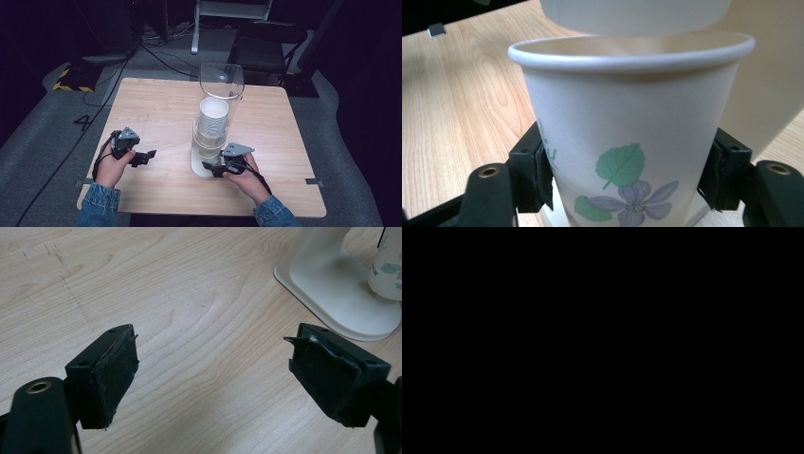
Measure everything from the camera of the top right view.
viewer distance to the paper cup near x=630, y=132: 48 millimeters.
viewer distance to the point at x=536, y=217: 114 millimeters.
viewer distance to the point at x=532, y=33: 310 millimeters.
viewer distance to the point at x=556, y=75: 43 millimeters.
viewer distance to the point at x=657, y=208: 64 millimeters.
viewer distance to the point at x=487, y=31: 323 millimeters.
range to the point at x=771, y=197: 53 millimeters.
